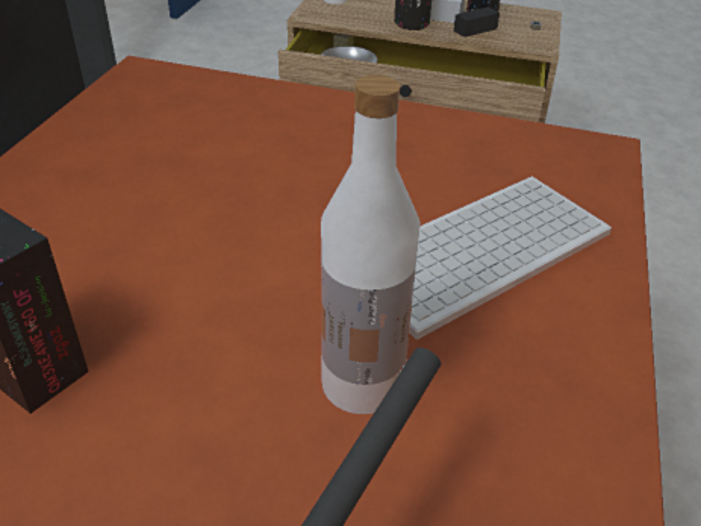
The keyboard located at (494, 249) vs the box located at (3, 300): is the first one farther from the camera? yes
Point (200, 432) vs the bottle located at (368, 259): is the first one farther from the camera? yes
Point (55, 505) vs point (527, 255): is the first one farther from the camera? no
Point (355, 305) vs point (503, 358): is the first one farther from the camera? no
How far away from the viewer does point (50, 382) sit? roughly 648 mm
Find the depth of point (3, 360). roughly 609 mm
